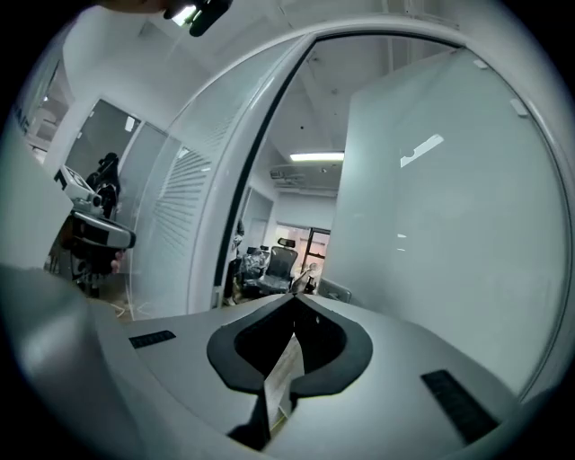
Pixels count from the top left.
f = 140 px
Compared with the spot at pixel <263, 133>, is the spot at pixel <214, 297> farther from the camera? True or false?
false
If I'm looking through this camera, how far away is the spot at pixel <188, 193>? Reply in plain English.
The z-distance from the camera to the spot at pixel <188, 193> is 345 millimetres.
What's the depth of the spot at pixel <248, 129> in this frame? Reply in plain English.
The camera's distance to the spot at pixel <248, 129> comes out to 288 millimetres.
